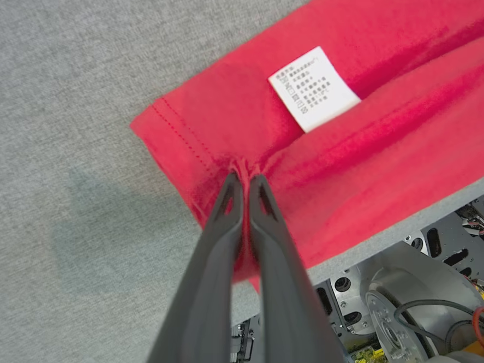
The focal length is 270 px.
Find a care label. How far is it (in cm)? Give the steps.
Pixel: (314, 87)
Opposite edges: (294, 60), (333, 118)
Size in pixels = √((333 − 294)² + (118 − 60)²) = 70 px
Physical size ≈ 3.4 cm
Distance = focal length × physical size ÷ size in pixels = 270 × 3.4 ÷ 70 = 13.1 cm
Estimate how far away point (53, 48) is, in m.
0.11
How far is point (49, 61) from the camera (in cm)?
11.2
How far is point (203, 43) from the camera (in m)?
0.12
